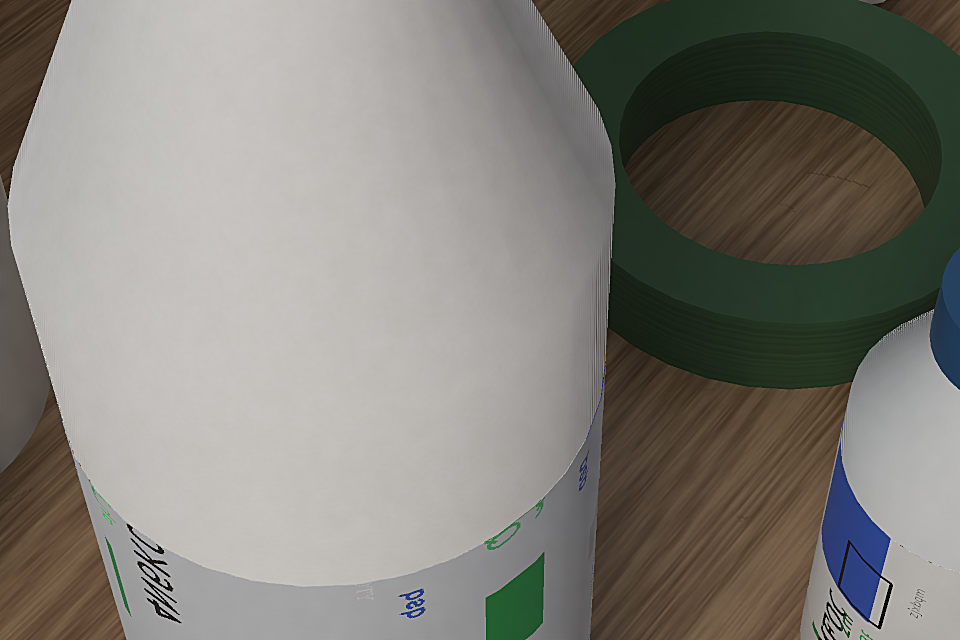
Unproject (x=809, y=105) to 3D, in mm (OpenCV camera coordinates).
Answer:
(84, -55, 522)

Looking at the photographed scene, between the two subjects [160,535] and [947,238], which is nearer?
[160,535]

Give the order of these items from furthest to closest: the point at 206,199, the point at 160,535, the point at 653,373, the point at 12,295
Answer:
1. the point at 653,373
2. the point at 12,295
3. the point at 160,535
4. the point at 206,199

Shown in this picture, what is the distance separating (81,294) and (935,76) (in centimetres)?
30.8

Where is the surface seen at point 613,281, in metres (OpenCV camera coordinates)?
(0.030, -0.009, 0.463)

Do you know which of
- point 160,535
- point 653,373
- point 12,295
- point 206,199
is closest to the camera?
point 206,199

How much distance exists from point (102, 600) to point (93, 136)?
22.5cm

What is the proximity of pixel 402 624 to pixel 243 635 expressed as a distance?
0.071 feet

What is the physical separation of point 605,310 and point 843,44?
25.8 cm

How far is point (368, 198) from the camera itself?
8.68 inches

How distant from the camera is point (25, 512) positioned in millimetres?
447

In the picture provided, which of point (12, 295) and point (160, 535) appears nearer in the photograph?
point (160, 535)

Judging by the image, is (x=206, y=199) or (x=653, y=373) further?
(x=653, y=373)

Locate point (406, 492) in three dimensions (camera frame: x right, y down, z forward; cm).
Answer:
(-0.9, 2.1, 24.7)

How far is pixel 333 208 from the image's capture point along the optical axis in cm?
22.0

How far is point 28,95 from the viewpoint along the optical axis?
1.733 ft

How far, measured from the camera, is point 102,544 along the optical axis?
0.945ft

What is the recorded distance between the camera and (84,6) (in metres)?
0.225

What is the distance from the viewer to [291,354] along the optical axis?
228 millimetres

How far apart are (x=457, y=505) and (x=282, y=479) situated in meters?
0.024

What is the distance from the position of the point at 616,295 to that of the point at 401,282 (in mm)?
243

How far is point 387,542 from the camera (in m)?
0.254

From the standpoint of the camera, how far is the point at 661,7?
20.11 inches
